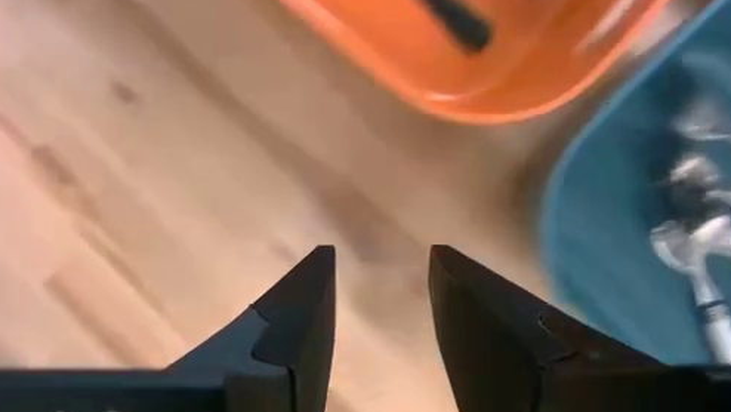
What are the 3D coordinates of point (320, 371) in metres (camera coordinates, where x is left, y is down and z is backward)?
(0.007, 0.026, -0.077)

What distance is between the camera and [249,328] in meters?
0.067

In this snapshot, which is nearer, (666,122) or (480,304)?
(480,304)

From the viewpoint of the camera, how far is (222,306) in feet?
0.983

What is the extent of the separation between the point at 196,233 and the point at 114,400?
0.912 ft

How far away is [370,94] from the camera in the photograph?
0.286 m

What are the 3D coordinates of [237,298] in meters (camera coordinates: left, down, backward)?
(0.080, 0.057, -0.299)

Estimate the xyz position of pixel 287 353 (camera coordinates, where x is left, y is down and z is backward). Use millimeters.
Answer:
(10, 19, -61)

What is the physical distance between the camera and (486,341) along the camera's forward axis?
0.078 meters

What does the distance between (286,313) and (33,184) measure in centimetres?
31.3

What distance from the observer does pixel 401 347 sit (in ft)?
0.959

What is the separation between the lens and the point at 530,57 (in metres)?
0.267

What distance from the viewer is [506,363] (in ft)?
0.235

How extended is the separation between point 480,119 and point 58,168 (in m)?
0.276

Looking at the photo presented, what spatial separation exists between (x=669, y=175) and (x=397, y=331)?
0.176 m

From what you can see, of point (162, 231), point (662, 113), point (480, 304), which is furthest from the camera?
point (162, 231)

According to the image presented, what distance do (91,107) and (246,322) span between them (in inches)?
11.47

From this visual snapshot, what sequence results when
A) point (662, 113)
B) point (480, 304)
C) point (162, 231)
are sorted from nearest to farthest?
point (480, 304) < point (662, 113) < point (162, 231)

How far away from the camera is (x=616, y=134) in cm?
27.0

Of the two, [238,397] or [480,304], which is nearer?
[238,397]

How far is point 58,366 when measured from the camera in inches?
12.03

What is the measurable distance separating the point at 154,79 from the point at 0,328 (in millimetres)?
196

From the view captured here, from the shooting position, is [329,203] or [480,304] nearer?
[480,304]
